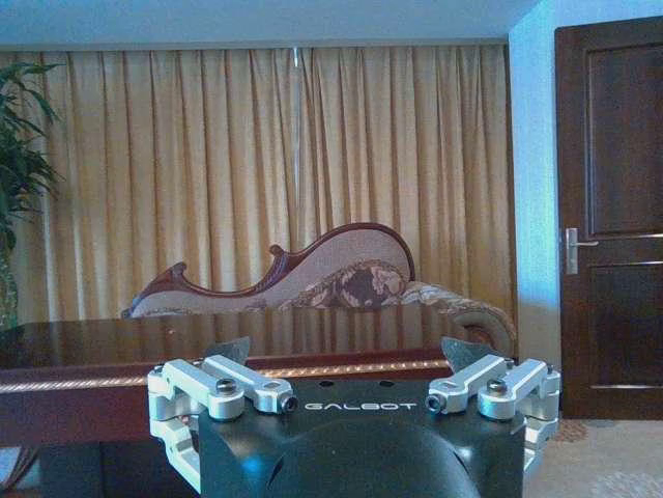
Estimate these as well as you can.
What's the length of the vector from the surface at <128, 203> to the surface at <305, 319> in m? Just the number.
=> 2.22
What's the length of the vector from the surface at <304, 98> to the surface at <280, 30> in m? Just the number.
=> 0.49
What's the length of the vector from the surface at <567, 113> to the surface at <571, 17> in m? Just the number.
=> 0.56
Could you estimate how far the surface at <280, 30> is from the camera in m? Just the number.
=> 2.46
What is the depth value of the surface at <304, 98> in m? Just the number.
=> 2.85
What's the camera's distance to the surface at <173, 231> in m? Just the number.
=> 2.82
